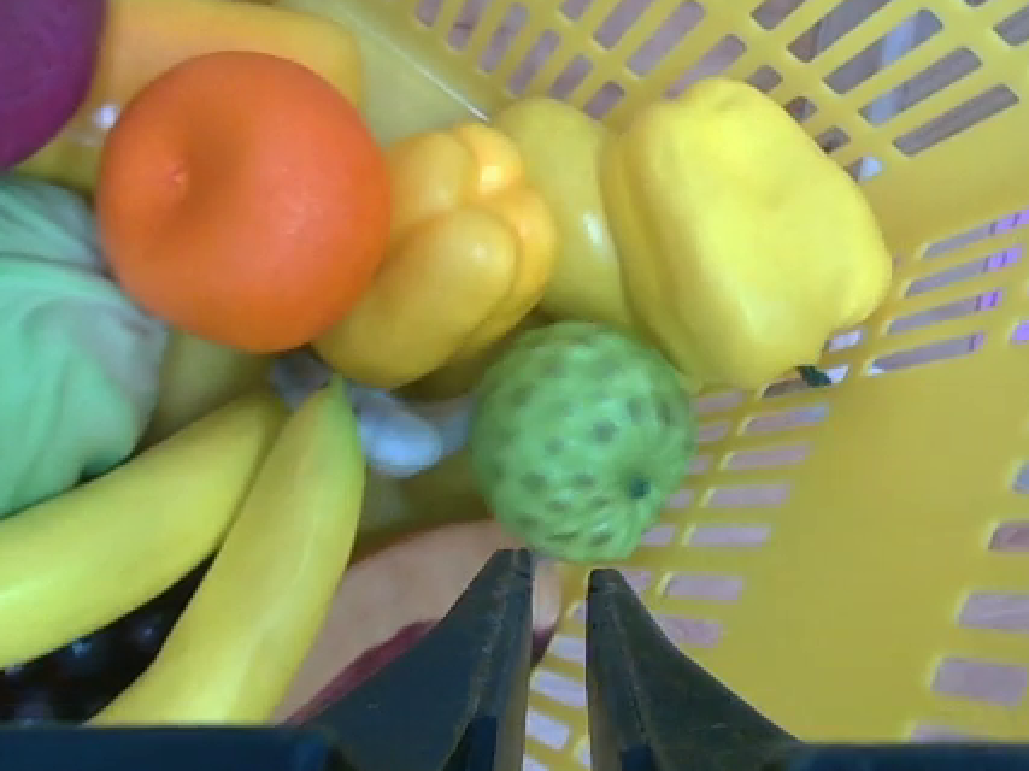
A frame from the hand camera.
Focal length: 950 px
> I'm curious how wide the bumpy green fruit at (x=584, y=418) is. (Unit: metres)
I'd put it at 0.071 metres.
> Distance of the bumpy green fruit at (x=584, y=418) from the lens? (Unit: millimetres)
Looks like 291 millimetres.
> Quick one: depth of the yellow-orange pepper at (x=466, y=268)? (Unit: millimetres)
That's 275 millimetres.
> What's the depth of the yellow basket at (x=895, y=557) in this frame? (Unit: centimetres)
Maybe 22.5 centimetres.
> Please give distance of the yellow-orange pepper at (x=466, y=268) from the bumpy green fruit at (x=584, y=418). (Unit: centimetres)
About 5.7 centimetres, straight-line.
